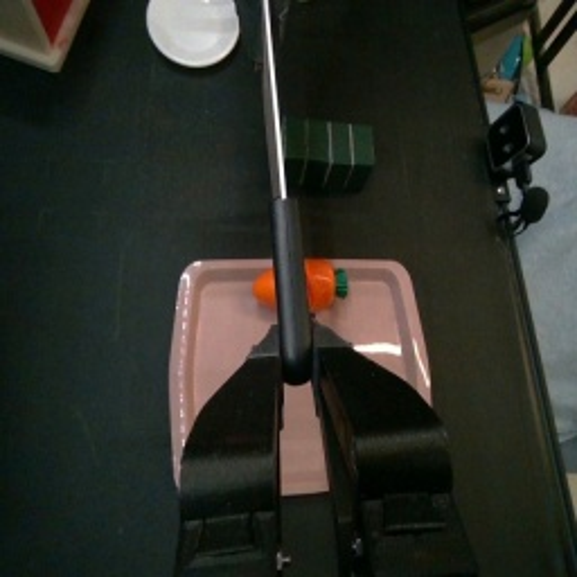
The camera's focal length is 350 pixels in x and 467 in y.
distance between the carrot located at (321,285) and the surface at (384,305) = 7 centimeters
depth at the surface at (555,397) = 35 centimeters
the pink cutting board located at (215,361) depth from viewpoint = 29 centimeters
